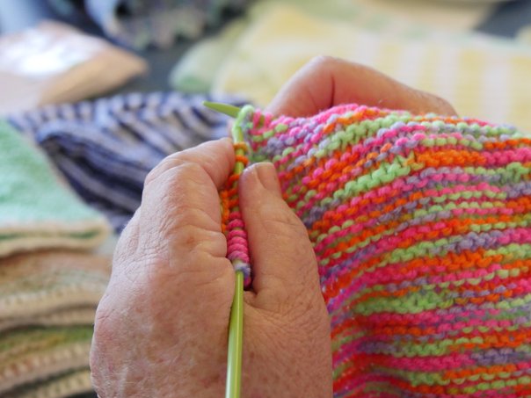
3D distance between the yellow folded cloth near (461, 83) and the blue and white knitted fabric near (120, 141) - 25 centimetres
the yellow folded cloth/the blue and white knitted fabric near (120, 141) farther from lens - The yellow folded cloth
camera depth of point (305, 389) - 33 centimetres
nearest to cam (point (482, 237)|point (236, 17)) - Point (482, 237)
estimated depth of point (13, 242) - 43 centimetres
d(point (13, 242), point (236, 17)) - 40 centimetres
